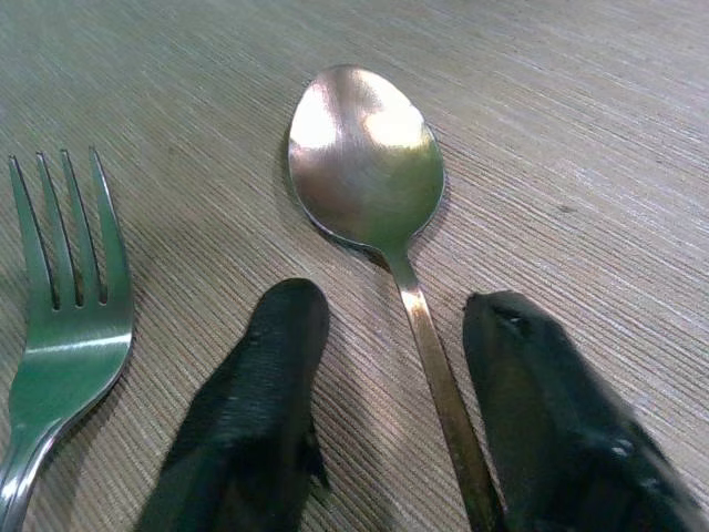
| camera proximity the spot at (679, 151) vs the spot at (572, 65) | spot at (679, 151) |
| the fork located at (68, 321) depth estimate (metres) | 0.11 |
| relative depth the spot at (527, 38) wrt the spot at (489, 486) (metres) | 0.09 |
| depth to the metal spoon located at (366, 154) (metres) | 0.13 |
